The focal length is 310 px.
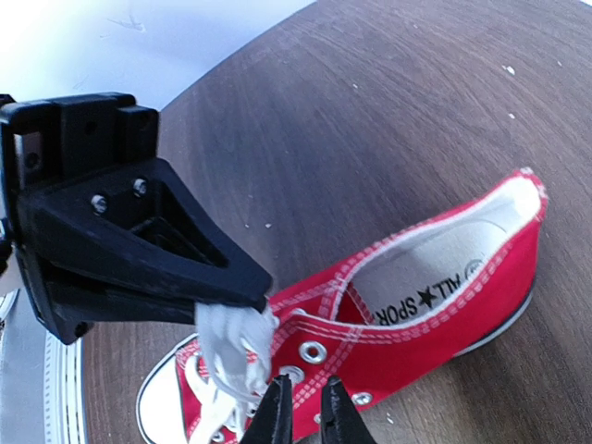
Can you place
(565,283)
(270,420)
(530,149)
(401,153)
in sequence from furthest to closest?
(401,153), (530,149), (565,283), (270,420)

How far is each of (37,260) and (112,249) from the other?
37 millimetres

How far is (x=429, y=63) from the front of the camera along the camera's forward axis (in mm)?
242

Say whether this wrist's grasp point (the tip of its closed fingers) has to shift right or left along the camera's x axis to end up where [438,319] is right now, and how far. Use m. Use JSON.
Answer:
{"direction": "right", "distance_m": 0.046}

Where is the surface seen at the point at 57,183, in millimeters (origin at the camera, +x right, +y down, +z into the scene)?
(-81, -12, 83)

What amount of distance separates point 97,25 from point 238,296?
57.1 centimetres

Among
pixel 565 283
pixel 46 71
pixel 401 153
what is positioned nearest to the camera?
pixel 565 283

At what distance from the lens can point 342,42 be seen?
32.2cm

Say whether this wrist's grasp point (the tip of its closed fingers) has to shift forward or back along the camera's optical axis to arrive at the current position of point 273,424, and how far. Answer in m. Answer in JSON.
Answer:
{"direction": "back", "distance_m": 0.028}

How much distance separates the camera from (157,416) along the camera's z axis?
0.488 feet

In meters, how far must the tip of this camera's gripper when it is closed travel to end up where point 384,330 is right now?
0.03

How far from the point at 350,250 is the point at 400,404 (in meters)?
0.10

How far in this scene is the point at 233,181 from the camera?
287 mm

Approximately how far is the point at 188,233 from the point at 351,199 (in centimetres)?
13.0

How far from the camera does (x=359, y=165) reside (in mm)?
226

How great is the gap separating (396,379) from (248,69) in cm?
40.8

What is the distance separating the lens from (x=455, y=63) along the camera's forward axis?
0.747 ft

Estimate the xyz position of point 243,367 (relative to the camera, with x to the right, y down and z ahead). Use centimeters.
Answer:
(-1.8, 4.7, 9.1)

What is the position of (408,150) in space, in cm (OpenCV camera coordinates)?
(7.6, -5.0, 21.1)

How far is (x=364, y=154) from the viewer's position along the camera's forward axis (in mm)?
228

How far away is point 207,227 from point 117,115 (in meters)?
0.06

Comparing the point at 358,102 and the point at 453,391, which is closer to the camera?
the point at 453,391

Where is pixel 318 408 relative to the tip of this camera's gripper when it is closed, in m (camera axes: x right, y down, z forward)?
(0.006, 0.022, 0.020)

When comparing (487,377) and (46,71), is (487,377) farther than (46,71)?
No

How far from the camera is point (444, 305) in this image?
0.322ft

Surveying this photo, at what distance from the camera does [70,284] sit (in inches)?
3.40

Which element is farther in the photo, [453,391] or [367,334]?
[453,391]
